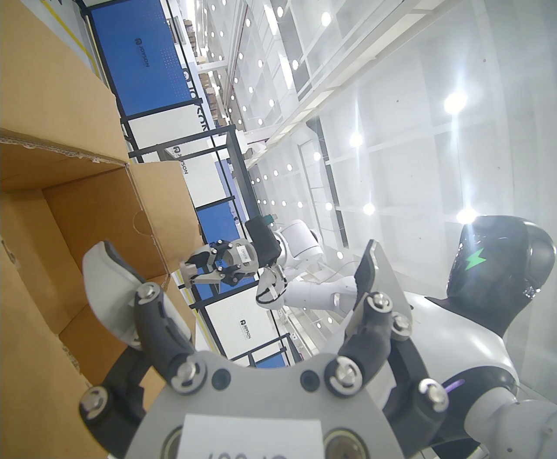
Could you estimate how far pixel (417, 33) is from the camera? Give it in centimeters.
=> 309 cm.
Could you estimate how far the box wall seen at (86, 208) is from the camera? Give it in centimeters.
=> 36 cm.
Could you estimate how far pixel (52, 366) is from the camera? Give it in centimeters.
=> 11 cm.
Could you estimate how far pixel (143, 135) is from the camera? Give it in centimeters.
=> 265 cm.
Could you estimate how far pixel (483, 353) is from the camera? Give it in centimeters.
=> 31 cm.
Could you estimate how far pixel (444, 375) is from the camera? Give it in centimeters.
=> 30 cm.
